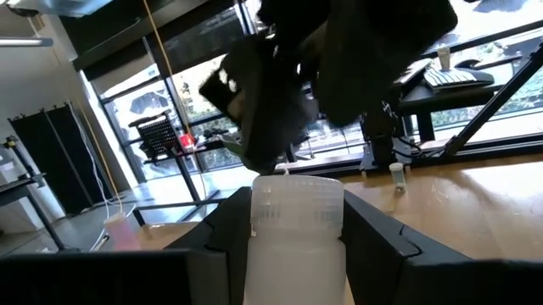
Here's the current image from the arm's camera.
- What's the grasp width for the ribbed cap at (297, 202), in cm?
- Around 1.7 cm.
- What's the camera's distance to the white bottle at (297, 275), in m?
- Around 0.083 m.
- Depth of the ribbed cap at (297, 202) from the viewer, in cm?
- Around 8.6 cm.
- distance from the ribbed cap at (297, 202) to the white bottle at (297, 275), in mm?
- Around 22 mm.
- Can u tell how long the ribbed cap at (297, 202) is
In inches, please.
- Around 1.2 in.
